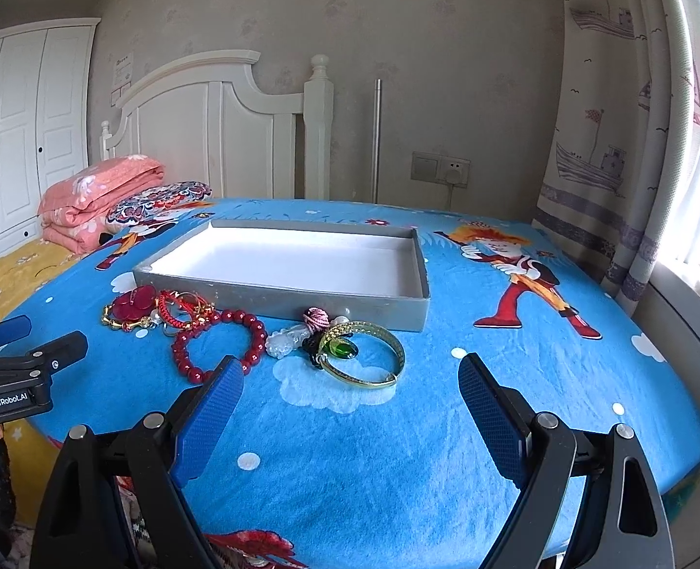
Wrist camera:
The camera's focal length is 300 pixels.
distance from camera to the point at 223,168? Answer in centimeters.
About 102.2 cm.
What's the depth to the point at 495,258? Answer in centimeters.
About 39.1 cm.
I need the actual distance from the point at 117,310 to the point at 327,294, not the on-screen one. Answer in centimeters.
About 20.1 cm.
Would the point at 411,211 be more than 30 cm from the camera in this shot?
Yep.
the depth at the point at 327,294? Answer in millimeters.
About 232 mm.
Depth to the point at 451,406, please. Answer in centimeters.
About 17.3 cm.
